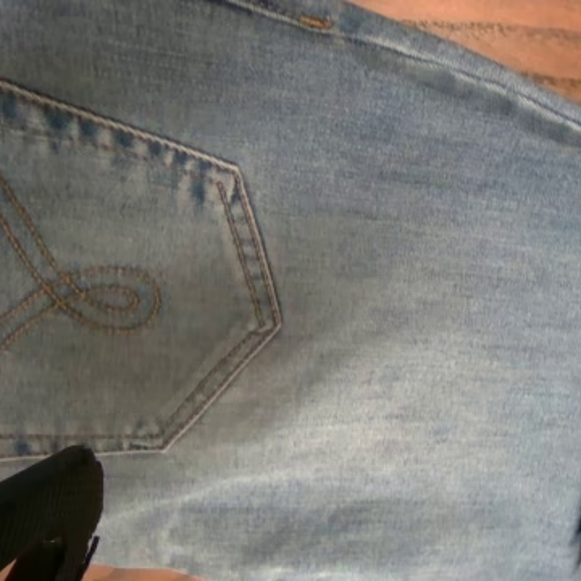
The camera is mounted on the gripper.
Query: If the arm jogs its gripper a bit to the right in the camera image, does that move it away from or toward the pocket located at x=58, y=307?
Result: Away from
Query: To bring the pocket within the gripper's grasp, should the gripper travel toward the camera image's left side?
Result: Yes
